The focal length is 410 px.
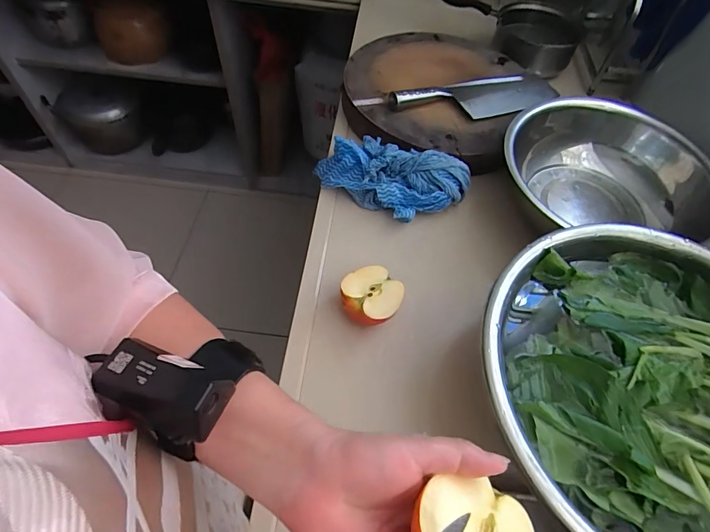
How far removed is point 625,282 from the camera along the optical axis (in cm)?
48.4

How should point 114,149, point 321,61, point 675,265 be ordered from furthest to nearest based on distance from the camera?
point 114,149 → point 321,61 → point 675,265

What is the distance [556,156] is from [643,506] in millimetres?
534

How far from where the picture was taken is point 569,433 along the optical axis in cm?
38.5

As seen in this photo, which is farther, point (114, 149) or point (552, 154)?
point (114, 149)

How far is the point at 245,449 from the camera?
0.24 m

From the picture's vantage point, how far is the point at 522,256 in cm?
45.8

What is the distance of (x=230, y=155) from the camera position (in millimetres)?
1624

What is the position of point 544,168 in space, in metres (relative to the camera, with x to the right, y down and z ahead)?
(0.330, -0.170, 0.707)

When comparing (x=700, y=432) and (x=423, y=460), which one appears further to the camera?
(x=700, y=432)

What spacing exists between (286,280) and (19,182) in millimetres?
1605

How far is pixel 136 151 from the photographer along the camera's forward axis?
62.36 inches

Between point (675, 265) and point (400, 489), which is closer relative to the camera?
point (400, 489)

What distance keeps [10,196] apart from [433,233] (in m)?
0.54

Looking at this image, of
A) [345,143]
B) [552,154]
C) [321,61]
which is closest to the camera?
[345,143]

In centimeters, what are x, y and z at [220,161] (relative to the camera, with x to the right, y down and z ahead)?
(-54.1, -41.9, 163.4)

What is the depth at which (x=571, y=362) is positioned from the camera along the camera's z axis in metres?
0.41

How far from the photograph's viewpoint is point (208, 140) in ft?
5.24

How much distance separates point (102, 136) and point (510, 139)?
5.046 ft

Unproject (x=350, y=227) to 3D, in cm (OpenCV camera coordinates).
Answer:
(-0.6, -6.0, 63.5)

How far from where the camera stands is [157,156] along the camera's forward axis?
5.238 ft

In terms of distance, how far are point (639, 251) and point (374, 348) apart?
13.75 inches

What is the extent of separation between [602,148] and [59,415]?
775 millimetres
